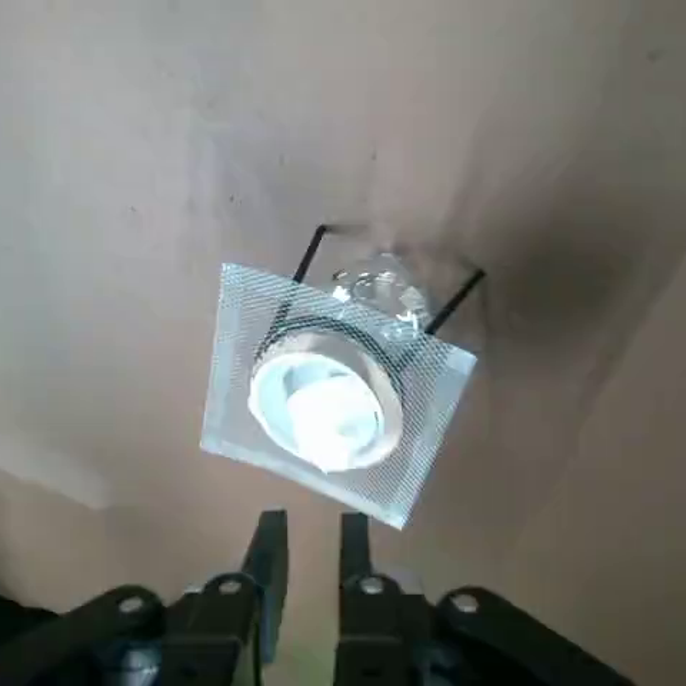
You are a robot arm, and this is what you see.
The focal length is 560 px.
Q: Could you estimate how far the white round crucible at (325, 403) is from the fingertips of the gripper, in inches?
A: 5.1in
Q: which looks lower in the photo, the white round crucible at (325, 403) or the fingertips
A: the fingertips
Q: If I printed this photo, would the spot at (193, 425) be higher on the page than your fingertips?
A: yes
